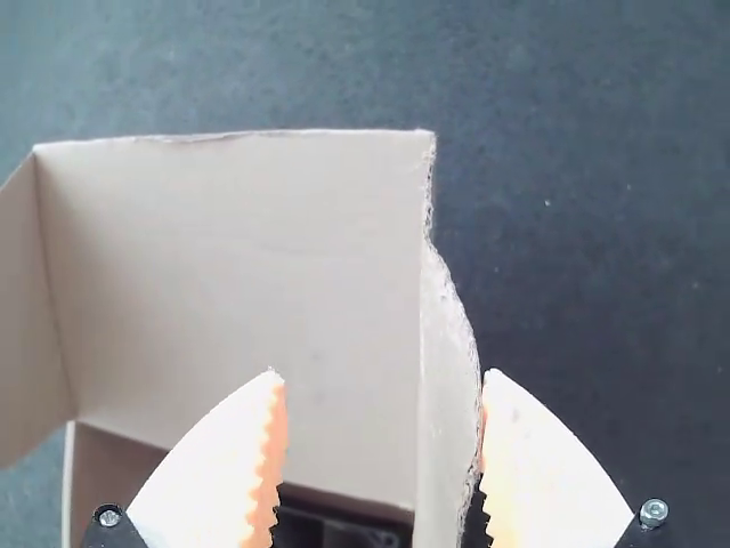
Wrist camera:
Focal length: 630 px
[request] What depth does the camera see the fan at <341, 530> at? No need to be exact. Reply in plain English.
[reply] Depth: 275 mm.
[request] Estimate the distance between the camera and the point at <155, 65>. No need to be exact. Reply in plain English.
[reply] The point at <155, 65> sits about 407 mm away.
[request] Camera distance of the point at <459, 80>? No need to be exact. Reply in plain English.
[reply] It's about 337 mm away.
[request] So how far away from us is the point at <694, 512> in this picture? No need to be exact. Reply in plain English.
[reply] Approximately 253 mm.
[request] In this picture, how far from the camera is the point at <176, 335>? No need to be exact. Reply in plain English.
[reply] Looks like 220 mm.
